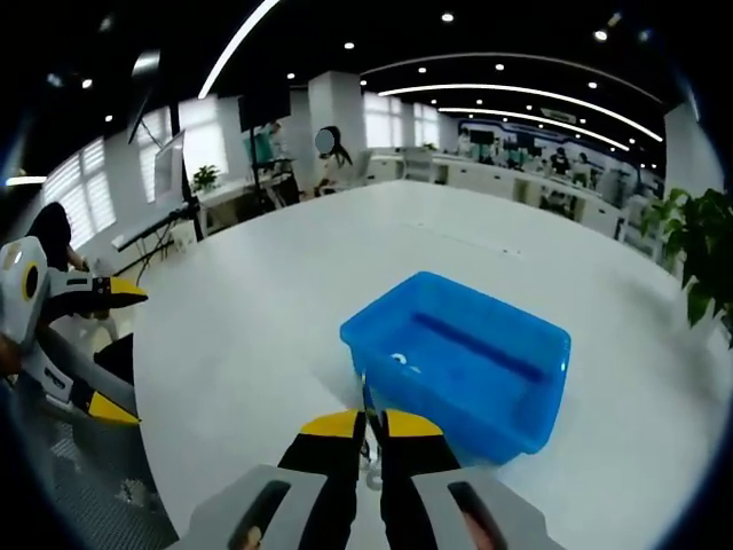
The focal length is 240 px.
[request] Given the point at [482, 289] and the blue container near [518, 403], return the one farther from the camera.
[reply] The point at [482, 289]
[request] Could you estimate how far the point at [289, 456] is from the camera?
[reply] 6.0 cm
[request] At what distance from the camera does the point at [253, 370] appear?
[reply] 21.0 cm
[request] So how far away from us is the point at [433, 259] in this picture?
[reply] 37.8 cm
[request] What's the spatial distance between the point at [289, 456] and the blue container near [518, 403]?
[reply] 18.7 cm
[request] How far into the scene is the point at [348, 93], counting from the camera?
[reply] 311.0 cm
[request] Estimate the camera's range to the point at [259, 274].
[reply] 36.7 cm
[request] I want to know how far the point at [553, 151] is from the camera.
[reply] 338.4 cm
